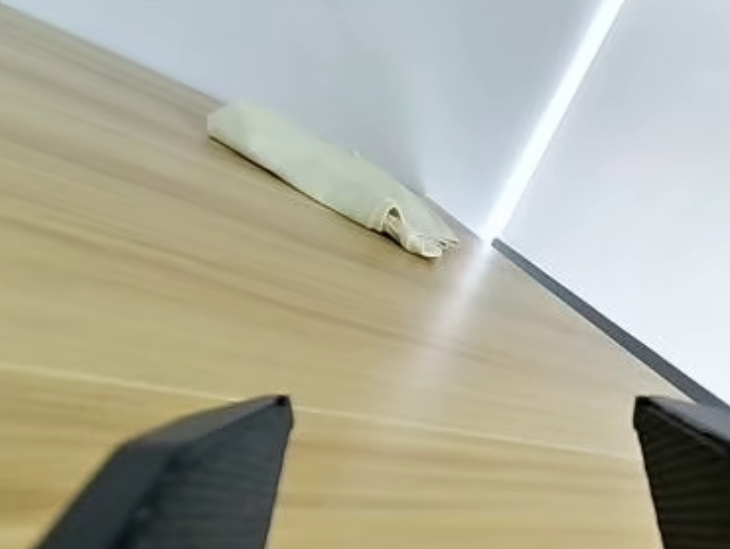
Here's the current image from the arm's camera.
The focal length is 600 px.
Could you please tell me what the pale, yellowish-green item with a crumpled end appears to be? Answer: It appears to be a folded piece of cloth.
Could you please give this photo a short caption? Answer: Folded pale cloth on a wooden surface
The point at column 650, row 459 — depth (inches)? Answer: Looks like 3.4 inches.
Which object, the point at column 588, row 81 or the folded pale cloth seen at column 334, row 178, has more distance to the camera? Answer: The point at column 588, row 81 is the more distant one.
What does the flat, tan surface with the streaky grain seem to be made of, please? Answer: It seems to be made of wood or a wood-look laminate.
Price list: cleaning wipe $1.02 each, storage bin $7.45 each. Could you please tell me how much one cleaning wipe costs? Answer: One cleaning wipe costs $1.02.
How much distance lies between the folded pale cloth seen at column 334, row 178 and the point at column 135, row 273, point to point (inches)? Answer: Estimated: 12.9 inches.
